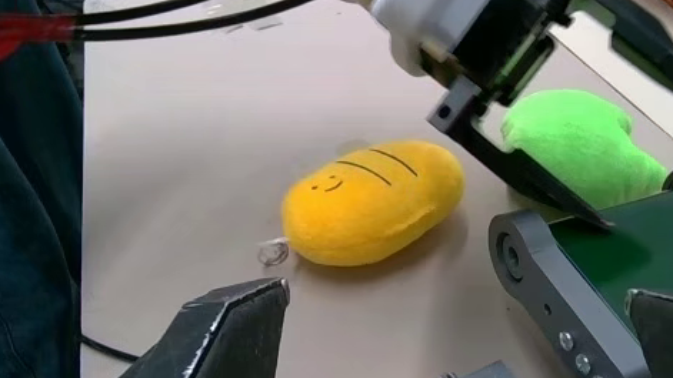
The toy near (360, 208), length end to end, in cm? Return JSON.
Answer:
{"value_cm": 10.3}
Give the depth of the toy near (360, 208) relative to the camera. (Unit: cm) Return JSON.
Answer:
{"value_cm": 28.9}
